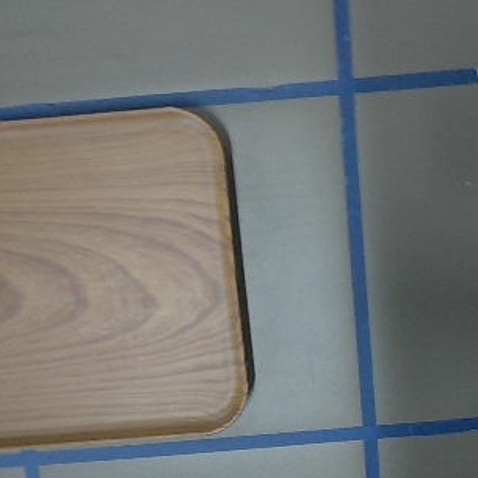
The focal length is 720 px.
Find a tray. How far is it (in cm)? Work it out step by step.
Pixel: (39, 278)
Edges: (23, 120), (47, 444)
Size in the image = √((47 - 23)² + (444 - 120)²) = 325 px
True size ≈ 22.5 cm
Depth = focal length · true size / size in the image = 720 · 22.5 / 325 = 49.8 cm
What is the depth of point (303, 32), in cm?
46.2
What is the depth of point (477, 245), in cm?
48.7
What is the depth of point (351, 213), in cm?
48.3
